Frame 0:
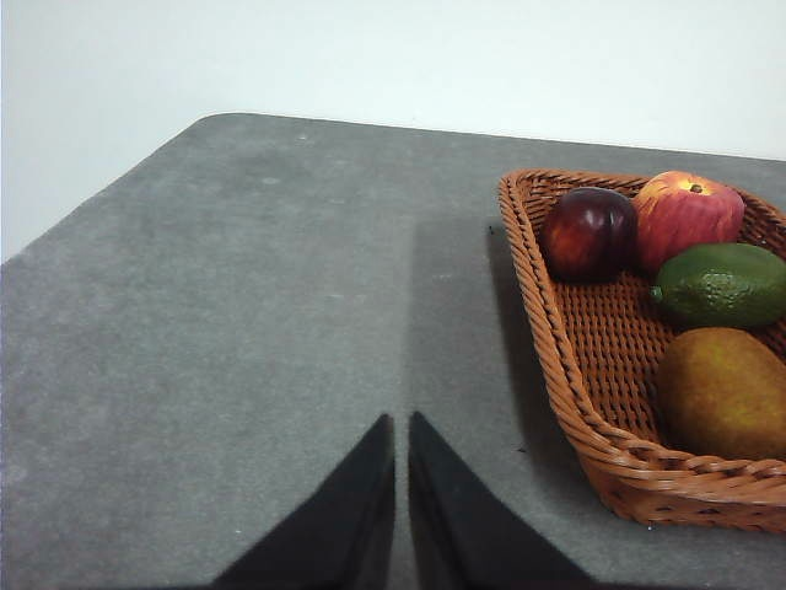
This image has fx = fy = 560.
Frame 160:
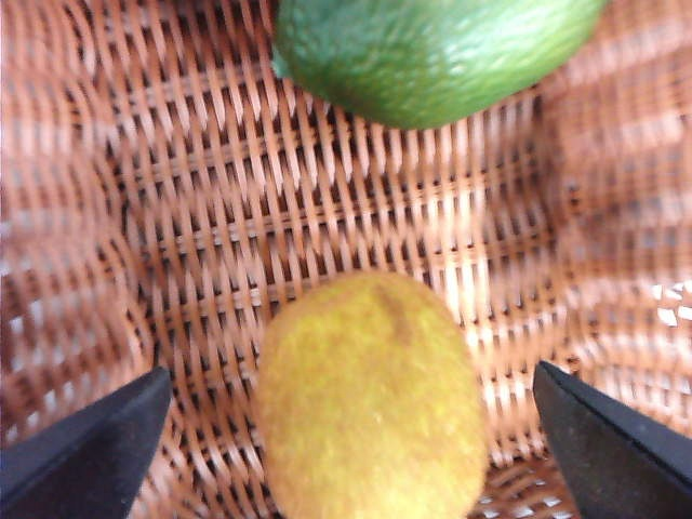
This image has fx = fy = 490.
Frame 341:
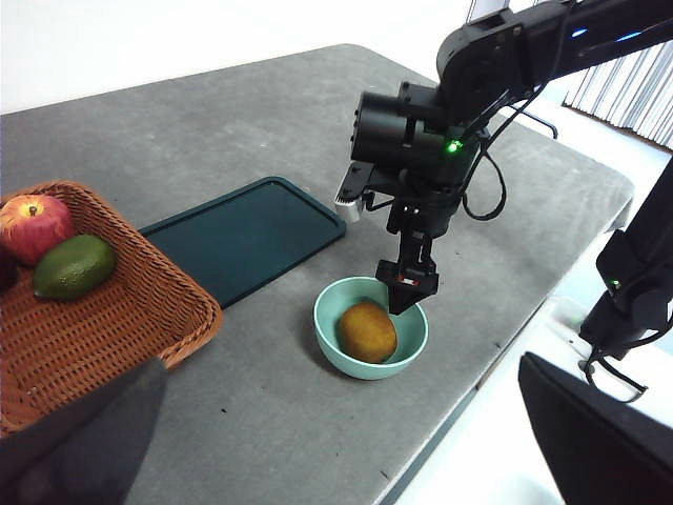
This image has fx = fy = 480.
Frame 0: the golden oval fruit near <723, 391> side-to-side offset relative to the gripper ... right by 14 centimeters
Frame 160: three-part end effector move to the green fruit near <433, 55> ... right by 2 centimeters, up by 7 centimeters and forward by 1 centimeter
